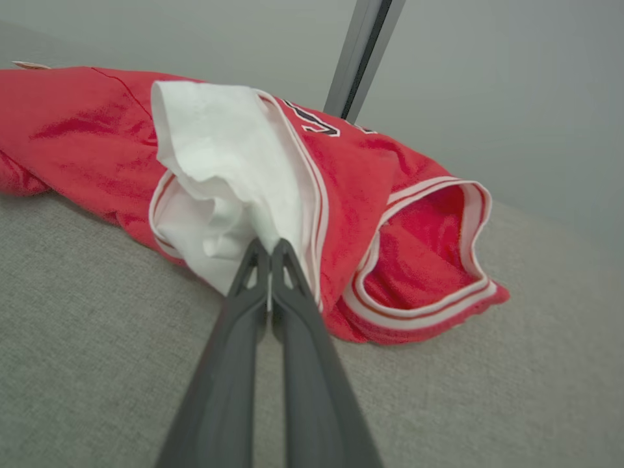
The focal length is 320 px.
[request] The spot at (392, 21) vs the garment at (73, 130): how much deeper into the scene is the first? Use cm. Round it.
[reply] 30 centimeters
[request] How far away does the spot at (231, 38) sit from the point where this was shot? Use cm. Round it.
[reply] 56 centimeters
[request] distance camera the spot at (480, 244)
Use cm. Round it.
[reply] 27 centimeters
